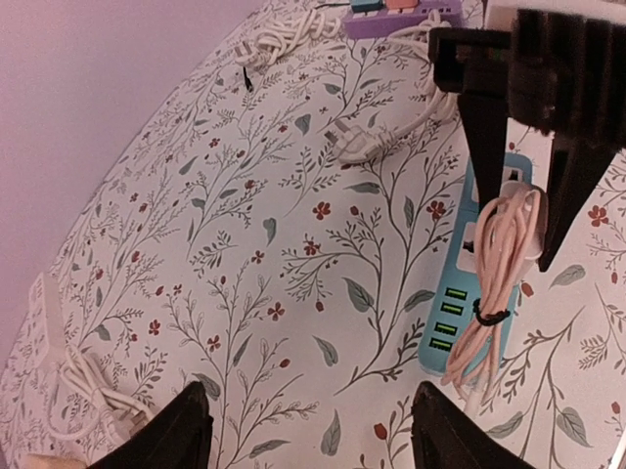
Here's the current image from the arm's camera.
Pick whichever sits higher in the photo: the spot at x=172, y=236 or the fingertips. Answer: the spot at x=172, y=236
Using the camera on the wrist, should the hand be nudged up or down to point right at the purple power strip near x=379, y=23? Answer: up
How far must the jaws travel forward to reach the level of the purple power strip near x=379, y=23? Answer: 38.8 cm
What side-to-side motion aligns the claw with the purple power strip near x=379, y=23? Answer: right 8.8 cm
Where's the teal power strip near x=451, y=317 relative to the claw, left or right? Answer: right
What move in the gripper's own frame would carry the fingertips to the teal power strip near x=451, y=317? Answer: right 7.9 cm, then down 3.1 cm, then forward 7.5 cm
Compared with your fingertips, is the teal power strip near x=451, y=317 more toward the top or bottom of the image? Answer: top
